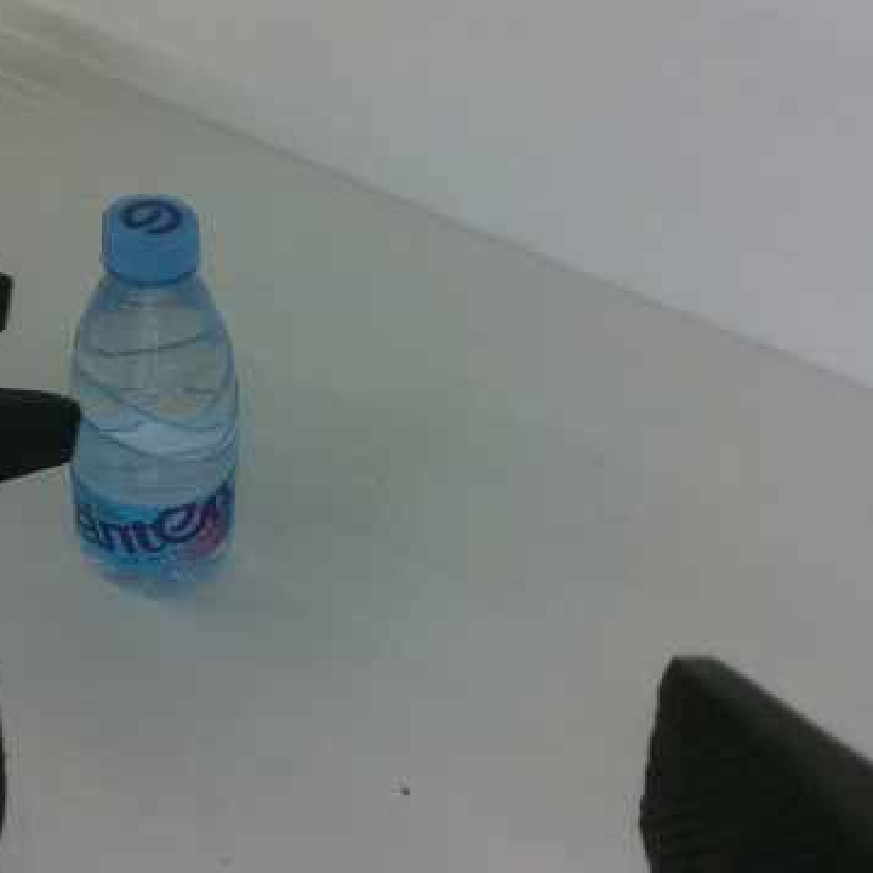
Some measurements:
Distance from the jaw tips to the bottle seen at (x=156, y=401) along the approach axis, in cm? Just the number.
26.4
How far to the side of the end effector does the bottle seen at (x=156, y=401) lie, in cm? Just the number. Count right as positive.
-4.9
